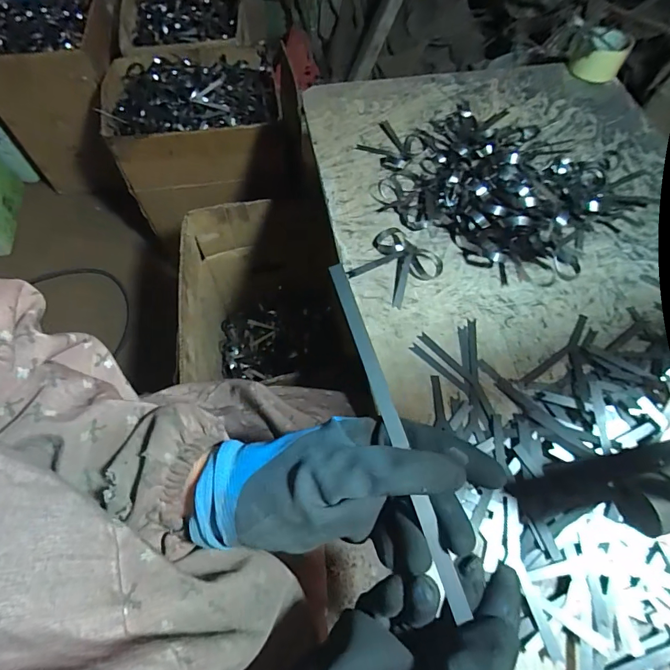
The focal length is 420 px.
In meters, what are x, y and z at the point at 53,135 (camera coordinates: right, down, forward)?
(-0.790, -0.560, 1.166)

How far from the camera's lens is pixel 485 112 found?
66.6 centimetres

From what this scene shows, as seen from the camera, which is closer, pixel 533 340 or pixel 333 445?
pixel 333 445

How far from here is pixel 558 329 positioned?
493 mm

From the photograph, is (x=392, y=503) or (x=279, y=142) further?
(x=279, y=142)

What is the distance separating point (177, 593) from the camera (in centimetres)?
22.1

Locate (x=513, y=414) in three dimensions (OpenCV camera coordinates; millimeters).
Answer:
(190, 84, 442)

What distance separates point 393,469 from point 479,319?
0.32m

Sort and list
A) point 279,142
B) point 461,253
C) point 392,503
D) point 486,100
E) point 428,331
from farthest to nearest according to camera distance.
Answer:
point 279,142 > point 486,100 > point 461,253 > point 428,331 > point 392,503

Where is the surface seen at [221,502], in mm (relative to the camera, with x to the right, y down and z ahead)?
(-63, 93, 231)

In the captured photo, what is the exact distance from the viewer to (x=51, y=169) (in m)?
1.23

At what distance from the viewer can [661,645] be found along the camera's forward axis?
0.35 m

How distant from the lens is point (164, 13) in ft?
3.41

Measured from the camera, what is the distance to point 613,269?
21.17 inches

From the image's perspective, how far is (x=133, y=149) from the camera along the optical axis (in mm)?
871

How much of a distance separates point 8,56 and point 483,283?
4.115 ft

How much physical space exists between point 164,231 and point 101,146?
0.38 metres

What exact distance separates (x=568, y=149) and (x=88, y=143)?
1225mm

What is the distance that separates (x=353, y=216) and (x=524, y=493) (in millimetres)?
379

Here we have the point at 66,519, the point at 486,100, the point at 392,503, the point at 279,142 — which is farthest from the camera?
the point at 279,142

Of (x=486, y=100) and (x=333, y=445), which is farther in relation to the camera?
(x=486, y=100)

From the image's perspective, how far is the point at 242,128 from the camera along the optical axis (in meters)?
0.87

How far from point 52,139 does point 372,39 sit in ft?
3.42
